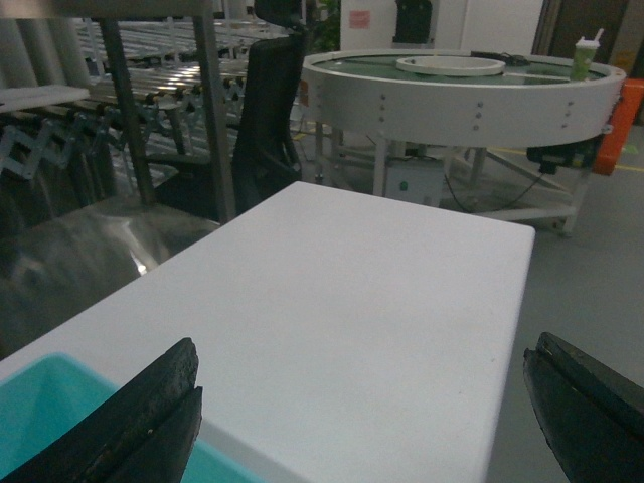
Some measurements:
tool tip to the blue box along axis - 13cm
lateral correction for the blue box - left
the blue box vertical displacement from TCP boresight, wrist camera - down 18cm
